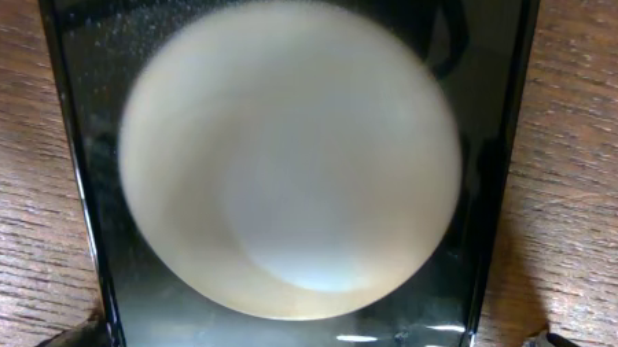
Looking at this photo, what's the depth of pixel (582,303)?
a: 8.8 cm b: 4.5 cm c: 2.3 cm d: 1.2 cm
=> a: 8.8 cm
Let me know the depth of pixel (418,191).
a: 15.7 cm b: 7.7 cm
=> b: 7.7 cm
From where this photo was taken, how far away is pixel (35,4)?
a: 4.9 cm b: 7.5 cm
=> b: 7.5 cm
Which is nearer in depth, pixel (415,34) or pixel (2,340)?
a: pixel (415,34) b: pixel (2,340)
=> a: pixel (415,34)
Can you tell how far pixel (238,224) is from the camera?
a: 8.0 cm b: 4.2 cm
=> a: 8.0 cm
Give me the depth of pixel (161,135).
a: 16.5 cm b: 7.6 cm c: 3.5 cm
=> b: 7.6 cm
